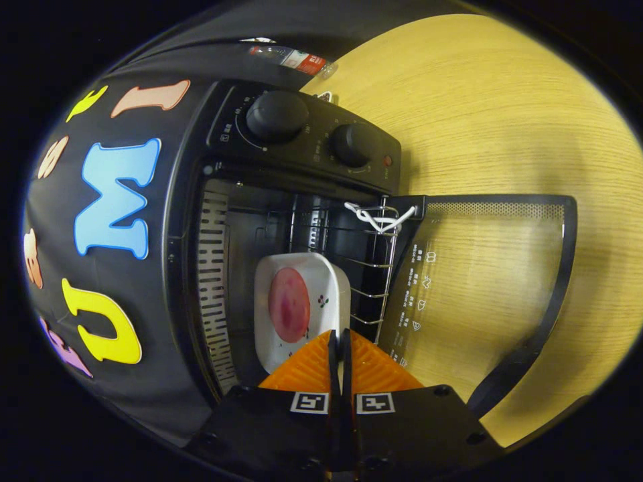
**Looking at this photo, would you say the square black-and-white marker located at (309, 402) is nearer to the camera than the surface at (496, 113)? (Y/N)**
Y.

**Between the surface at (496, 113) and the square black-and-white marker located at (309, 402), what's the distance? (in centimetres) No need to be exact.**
Approximately 26 cm.

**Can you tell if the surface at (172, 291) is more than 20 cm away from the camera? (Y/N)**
N.

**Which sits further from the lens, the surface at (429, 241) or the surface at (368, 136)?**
The surface at (429, 241).

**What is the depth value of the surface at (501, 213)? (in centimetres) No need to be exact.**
Approximately 11 cm.

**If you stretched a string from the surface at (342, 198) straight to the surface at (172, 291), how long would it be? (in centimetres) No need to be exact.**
Approximately 14 cm.

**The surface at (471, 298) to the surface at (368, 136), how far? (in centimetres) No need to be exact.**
Approximately 16 cm.

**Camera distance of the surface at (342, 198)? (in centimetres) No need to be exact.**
Approximately 16 cm.

